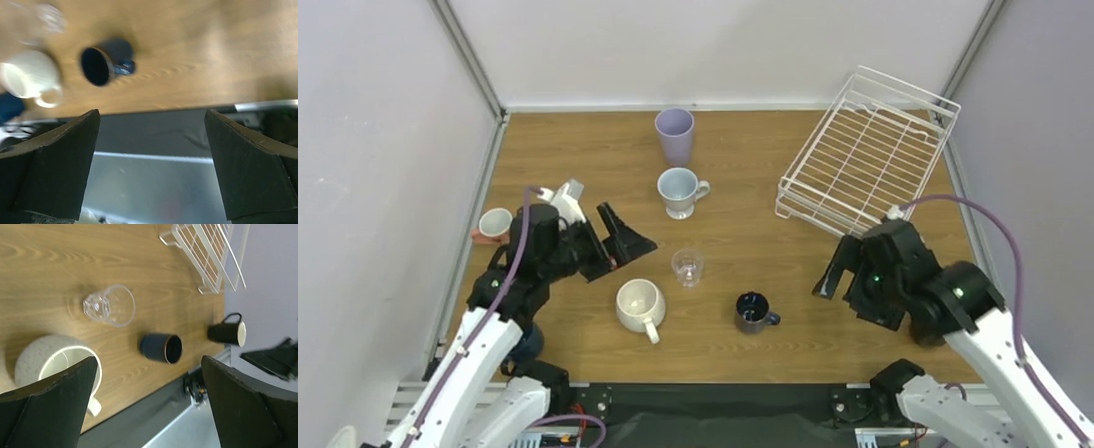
Prompt: Is the point at [80, 266] nearer to the point the photo was taken from than the point at [193, 324]? Reply YES or NO.
Response: YES.

Prompt: Checking: how far is the black mug at [226, 332] from the point at [193, 324]? (Unit: inches)
Response: The segment joining the black mug at [226, 332] and the point at [193, 324] has a length of 4.8 in.

Prompt: Tell me: the black mug at [226, 332] or the point at [161, 238], which is nearer the camera?
Response: Out of the black mug at [226, 332] and the point at [161, 238], closest to the camera is the point at [161, 238].

Prompt: Depth to the point at [189, 316], please. (Unit: inches)
Response: Measured from the camera, the point at [189, 316] is 22.5 in away.

